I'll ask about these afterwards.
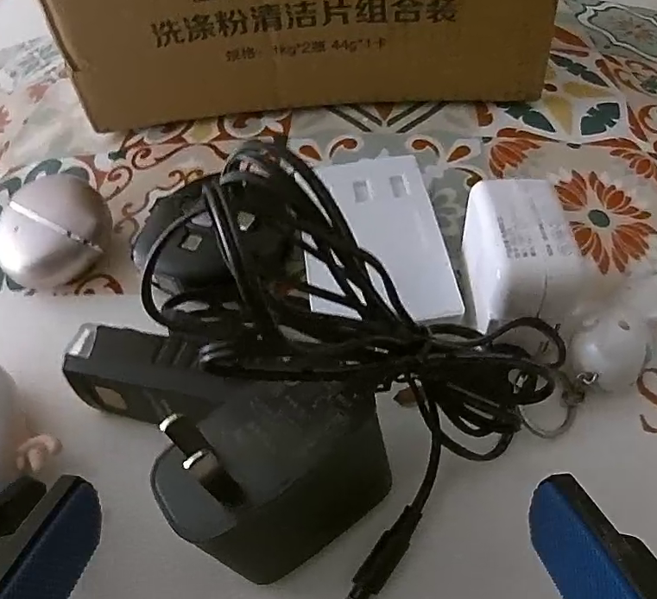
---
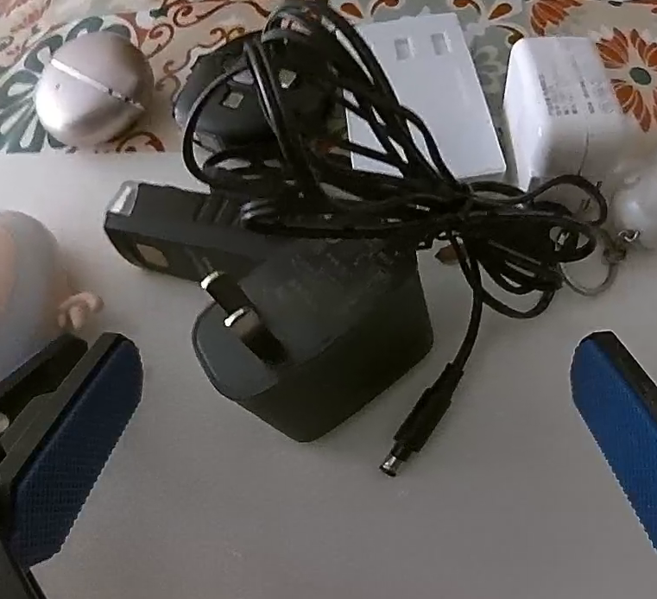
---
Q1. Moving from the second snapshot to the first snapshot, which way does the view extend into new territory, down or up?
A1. up

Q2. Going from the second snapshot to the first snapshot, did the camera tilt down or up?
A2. up

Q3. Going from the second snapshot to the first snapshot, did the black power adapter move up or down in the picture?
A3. down

